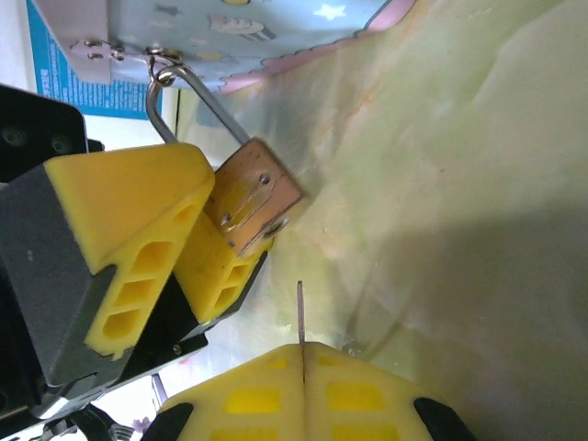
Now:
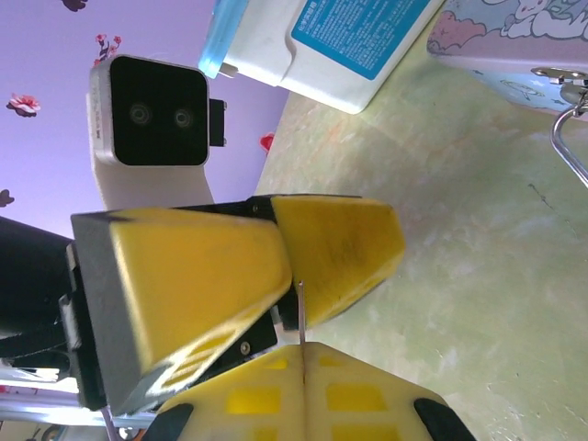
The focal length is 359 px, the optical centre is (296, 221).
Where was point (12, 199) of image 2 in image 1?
out of view
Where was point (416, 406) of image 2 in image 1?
on the gripper
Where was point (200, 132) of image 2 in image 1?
moved
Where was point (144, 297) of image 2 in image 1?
moved
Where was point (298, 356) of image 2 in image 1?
on the gripper
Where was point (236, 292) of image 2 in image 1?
moved
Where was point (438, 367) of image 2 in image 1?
hidden
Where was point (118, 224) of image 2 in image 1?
moved
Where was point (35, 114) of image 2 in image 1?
out of view
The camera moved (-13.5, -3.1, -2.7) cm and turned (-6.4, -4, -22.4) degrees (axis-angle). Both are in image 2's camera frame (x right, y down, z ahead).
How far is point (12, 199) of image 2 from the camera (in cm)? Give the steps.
Same point in image 1: out of view, so can't triangulate
Depth ~ 61.4 cm
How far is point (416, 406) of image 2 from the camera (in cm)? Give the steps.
Same point in image 1: it moves with the camera, so can't triangulate
Depth ~ 6.1 cm
